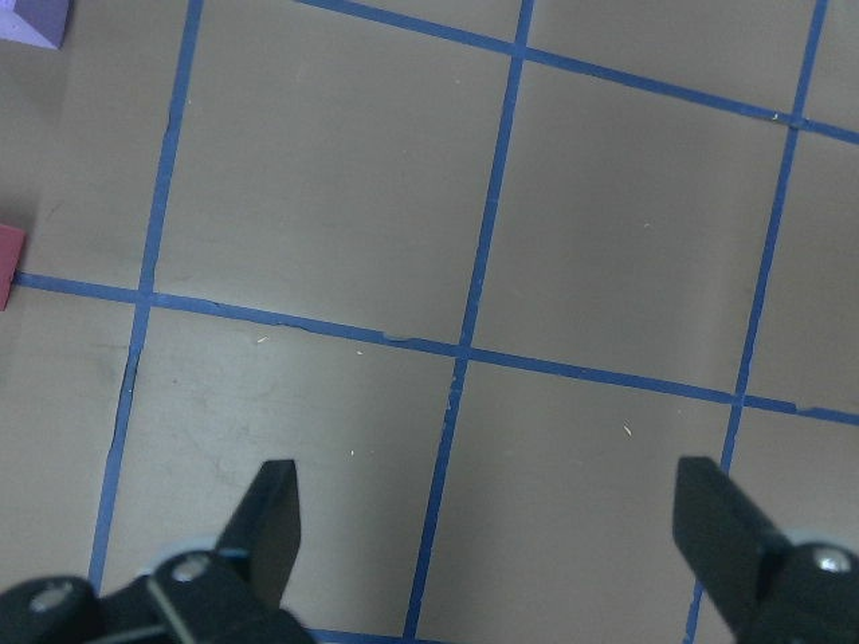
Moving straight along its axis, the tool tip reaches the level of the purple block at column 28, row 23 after 278 mm.
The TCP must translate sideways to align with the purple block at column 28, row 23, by 283 mm to the left.
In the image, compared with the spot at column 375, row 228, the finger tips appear lower.
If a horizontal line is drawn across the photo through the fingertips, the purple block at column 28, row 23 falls above it.
